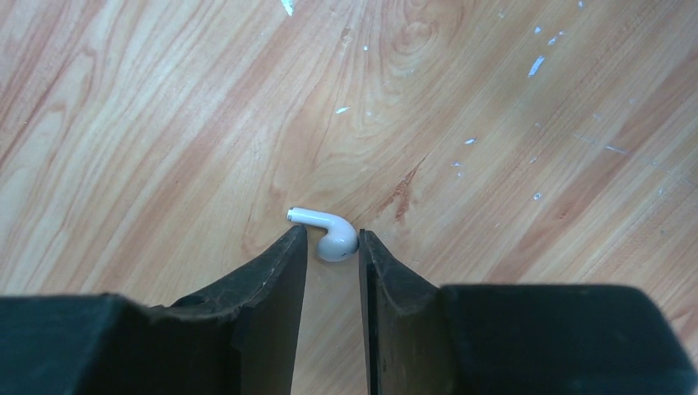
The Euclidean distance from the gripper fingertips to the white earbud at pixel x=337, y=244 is 0.5 centimetres.
